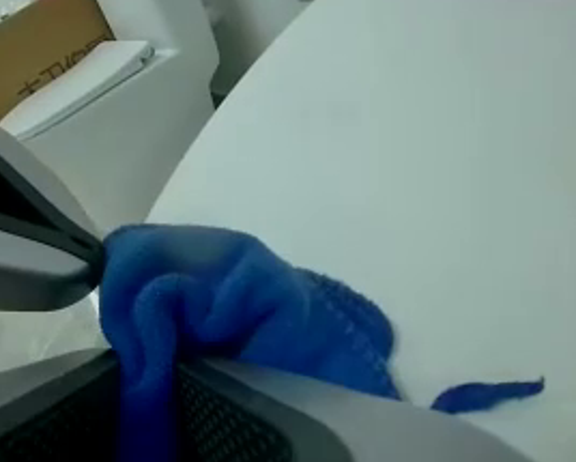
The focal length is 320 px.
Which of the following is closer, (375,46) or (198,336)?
(198,336)

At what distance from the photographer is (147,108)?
670 mm

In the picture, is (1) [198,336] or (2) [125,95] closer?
(1) [198,336]

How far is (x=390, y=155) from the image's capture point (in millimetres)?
181

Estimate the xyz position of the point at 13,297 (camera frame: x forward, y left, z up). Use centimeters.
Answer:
(7.7, 8.3, -2.4)

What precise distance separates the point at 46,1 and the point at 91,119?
49.0cm

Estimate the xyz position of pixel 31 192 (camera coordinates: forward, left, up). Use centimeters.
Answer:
(9.3, 9.3, 1.3)

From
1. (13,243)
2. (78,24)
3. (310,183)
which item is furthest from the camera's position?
(78,24)

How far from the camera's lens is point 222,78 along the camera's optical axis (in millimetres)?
1046

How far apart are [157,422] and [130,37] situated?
977 millimetres

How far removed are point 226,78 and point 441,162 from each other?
1.012 metres

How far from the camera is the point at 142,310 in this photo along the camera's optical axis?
0.095 meters

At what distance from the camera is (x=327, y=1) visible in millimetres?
294

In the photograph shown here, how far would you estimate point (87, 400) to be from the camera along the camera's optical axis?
0.238 feet

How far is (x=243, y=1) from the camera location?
734mm

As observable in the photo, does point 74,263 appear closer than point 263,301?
Yes

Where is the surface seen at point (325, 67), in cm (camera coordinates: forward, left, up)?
(23.6, -3.4, 11.9)

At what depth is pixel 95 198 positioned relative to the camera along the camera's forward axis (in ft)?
2.422

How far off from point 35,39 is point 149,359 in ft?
3.418

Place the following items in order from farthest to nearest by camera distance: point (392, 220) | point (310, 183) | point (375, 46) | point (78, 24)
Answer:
point (78, 24) > point (375, 46) > point (310, 183) > point (392, 220)

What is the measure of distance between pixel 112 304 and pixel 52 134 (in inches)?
25.70

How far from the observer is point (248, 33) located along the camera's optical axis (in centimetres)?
81.5

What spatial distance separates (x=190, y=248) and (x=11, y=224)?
6.2 cm
